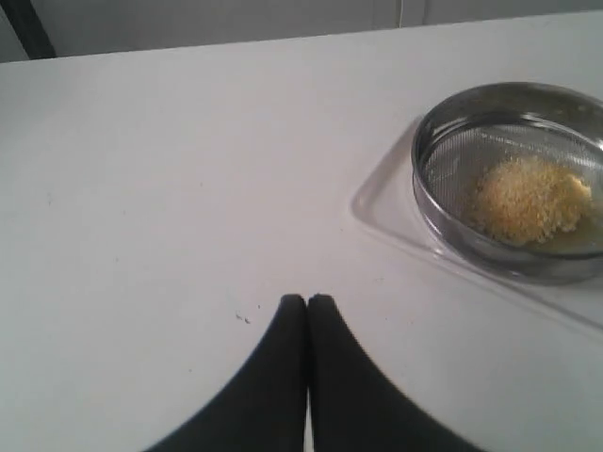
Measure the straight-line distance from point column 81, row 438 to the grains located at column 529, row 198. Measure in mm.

394 millimetres

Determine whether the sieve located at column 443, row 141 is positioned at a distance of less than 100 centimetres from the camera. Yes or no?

Yes

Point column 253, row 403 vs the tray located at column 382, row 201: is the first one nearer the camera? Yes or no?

Yes

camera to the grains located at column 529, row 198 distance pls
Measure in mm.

405 millimetres

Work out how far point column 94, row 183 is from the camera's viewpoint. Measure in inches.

19.5 inches

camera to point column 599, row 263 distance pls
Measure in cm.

34.3 centimetres

